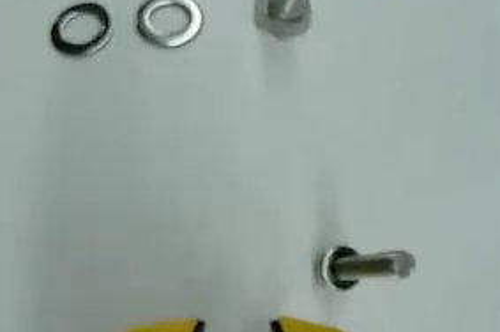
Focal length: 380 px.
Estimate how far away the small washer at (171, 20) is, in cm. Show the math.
Real span ≈ 3.4 cm
Edge pixels: (138, 20), (202, 20)
Span in pixels = 202 - 138 = 64 px
Distance from the camera = focal length · real span / span in pixels = 380 · 3.4 / 64 = 20.2 cm
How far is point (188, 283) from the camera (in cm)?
15.1
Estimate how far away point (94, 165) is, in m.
0.161
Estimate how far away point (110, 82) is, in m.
0.174
